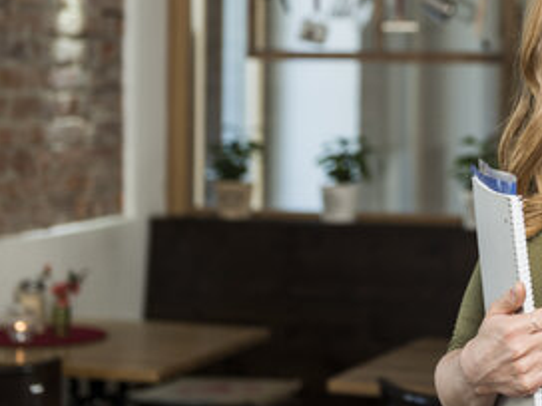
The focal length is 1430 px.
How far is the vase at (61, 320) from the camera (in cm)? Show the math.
Edges: (61, 298), (61, 337)
Real span ≈ 12.6 cm
Span in the image = 337 − 298 = 39 px
Depth = focal length × real span ÷ span in the image = 1430 × 12.6 ÷ 39 = 462.0 cm
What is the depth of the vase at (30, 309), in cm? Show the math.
Edges: (35, 281), (35, 333)
Real span ≈ 16.9 cm
Span in the image = 333 − 281 = 52 px
Depth = focal length × real span ÷ span in the image = 1430 × 16.9 ÷ 52 = 464.7 cm
